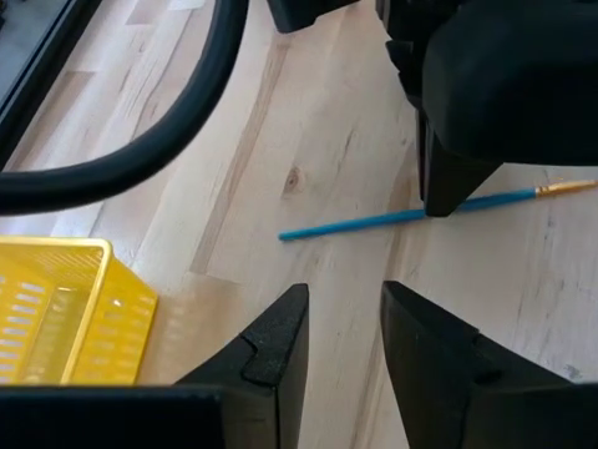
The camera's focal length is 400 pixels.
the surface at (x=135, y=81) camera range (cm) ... 33.9
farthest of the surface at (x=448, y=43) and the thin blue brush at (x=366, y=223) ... thin blue brush at (x=366, y=223)
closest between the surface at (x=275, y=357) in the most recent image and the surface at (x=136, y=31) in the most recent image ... surface at (x=275, y=357) in the most recent image
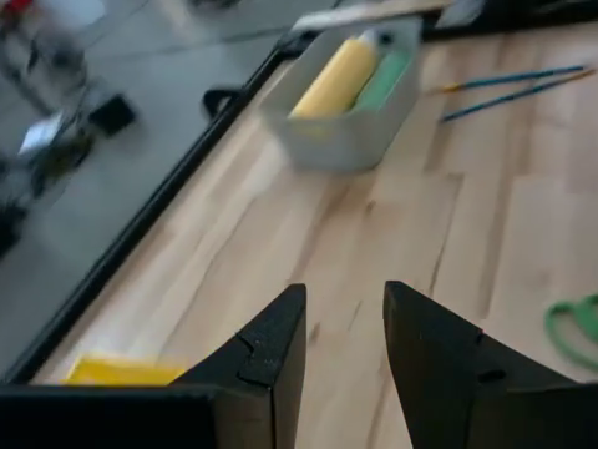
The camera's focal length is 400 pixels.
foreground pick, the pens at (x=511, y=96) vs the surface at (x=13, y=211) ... pens at (x=511, y=96)
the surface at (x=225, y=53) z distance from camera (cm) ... 350.1
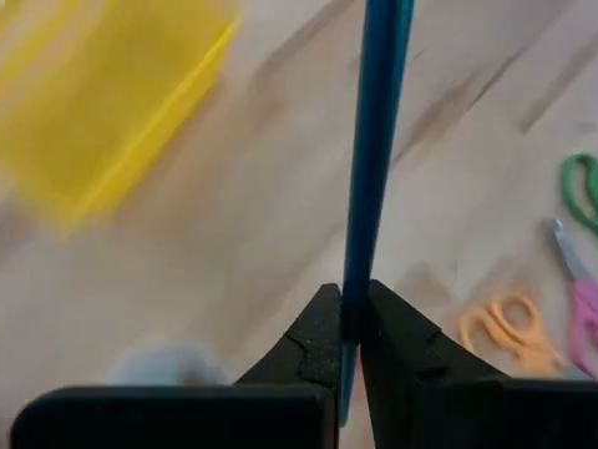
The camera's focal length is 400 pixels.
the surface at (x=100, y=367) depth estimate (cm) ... 25.4
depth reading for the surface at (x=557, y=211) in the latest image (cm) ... 29.5
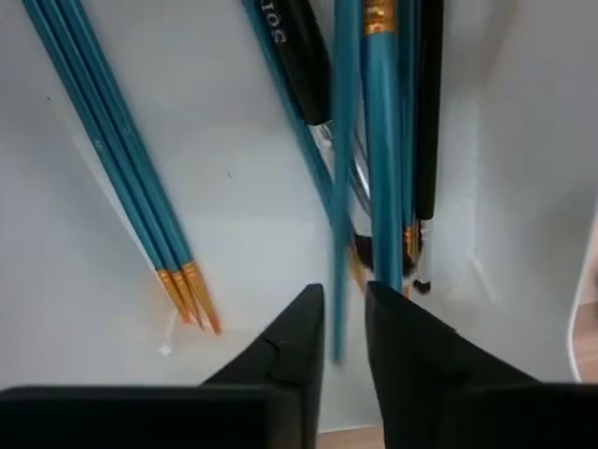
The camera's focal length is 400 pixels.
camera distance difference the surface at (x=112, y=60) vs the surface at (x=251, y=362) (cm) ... 5.2
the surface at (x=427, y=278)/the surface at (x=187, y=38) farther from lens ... surface at (x=427, y=278)
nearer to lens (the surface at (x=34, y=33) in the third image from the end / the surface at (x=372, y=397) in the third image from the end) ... surface at (x=372, y=397) in the third image from the end
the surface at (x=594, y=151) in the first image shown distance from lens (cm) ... 8.2
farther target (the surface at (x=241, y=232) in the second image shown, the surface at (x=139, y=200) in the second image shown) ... surface at (x=139, y=200) in the second image shown
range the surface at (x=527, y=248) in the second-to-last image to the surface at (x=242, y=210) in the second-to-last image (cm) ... 20.7
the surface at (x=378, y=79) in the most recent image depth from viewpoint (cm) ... 9.8
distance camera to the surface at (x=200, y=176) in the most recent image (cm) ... 13.8
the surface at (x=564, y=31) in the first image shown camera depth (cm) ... 7.5
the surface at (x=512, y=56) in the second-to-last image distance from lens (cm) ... 31.1
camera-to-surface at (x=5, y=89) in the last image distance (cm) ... 11.3
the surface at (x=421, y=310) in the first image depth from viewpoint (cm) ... 8.4
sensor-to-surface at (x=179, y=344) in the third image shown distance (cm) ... 26.0
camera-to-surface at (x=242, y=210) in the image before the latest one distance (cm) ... 27.7
